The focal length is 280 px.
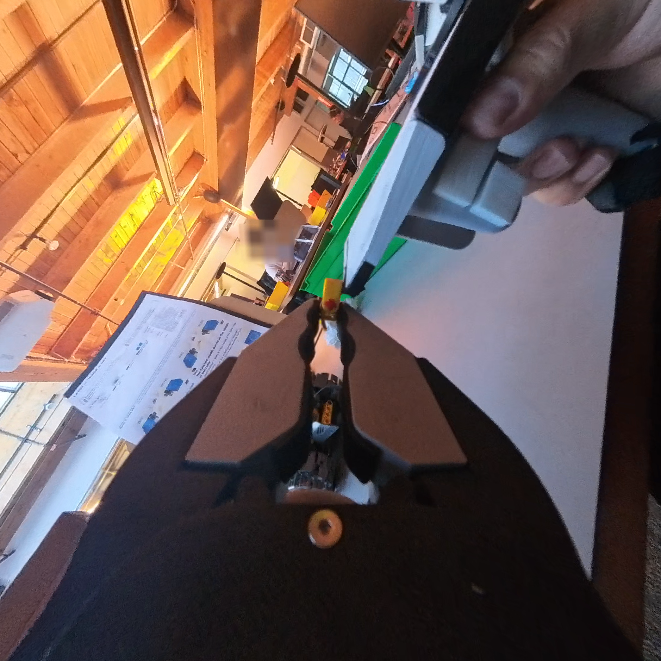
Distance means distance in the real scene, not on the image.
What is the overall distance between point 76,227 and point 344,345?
17.157 feet

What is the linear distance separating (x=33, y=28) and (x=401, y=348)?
414.0 centimetres

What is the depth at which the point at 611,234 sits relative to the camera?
0.161 metres

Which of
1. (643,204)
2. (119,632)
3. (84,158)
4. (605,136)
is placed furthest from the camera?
(84,158)

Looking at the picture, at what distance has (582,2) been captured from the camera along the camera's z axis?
9.0cm

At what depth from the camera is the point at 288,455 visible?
0.230 ft

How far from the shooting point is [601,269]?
0.515ft

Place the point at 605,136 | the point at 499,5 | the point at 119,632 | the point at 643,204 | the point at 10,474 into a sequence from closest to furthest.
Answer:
the point at 119,632 < the point at 499,5 < the point at 605,136 < the point at 643,204 < the point at 10,474

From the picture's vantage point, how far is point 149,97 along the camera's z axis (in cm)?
322.3

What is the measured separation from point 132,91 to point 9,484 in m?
5.607

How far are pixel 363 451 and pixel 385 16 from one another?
5.029 ft

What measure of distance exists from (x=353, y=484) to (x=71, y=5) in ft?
14.352

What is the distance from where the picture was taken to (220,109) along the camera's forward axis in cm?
460.0

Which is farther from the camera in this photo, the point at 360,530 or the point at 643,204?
the point at 643,204

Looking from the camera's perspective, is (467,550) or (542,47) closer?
(467,550)

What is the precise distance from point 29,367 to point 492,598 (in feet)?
16.177

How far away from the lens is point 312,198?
4925 millimetres

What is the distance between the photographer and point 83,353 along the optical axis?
472.0cm

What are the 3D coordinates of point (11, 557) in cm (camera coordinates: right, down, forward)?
(-476.4, 340.2, 420.4)

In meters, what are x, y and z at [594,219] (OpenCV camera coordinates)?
(0.162, -0.068, 0.175)

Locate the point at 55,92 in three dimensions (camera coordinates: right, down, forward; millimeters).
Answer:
(-2660, -2297, 2728)

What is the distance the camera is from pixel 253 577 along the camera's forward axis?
4.4 centimetres

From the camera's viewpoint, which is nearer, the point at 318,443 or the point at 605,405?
the point at 605,405
